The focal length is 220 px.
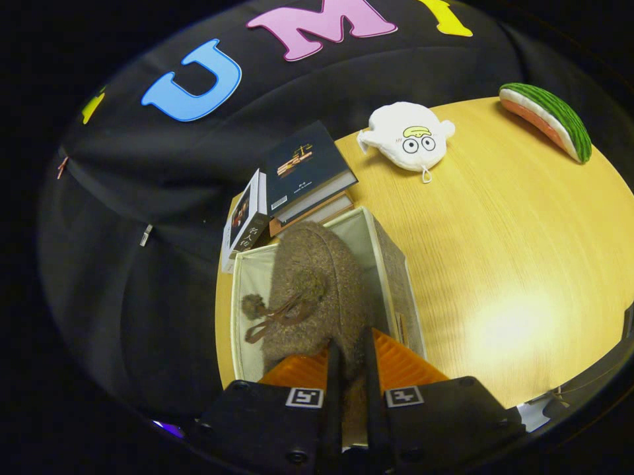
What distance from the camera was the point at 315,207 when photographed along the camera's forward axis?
0.382 m

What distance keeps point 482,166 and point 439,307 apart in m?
0.328

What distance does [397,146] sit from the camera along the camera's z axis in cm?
35.3

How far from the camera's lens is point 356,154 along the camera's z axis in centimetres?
53.4

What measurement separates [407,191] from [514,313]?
323 mm

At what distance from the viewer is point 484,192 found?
0.976ft

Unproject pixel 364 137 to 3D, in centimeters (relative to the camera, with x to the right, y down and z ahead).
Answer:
(8.5, -22.6, 37.5)

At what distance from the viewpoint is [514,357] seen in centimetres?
15.7

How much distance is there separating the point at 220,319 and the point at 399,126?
0.740 metres

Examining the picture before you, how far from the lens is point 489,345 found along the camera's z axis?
7.73 inches

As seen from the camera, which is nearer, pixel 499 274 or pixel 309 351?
pixel 309 351

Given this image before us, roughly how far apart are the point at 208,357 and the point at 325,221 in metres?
0.966

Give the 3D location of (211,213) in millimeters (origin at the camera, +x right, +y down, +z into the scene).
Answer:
(-507, -132, 940)

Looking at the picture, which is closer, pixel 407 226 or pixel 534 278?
pixel 534 278

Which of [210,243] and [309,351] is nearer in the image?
[309,351]

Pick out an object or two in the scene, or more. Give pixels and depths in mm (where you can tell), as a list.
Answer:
- watermelon-slice toy (547, 119)
- white plush pouch (407, 138): 334 mm
- table (506, 251): 238 mm
- box (388, 264)
- shoe (316, 290)

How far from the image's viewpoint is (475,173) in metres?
0.323

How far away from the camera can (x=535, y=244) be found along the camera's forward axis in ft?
0.678
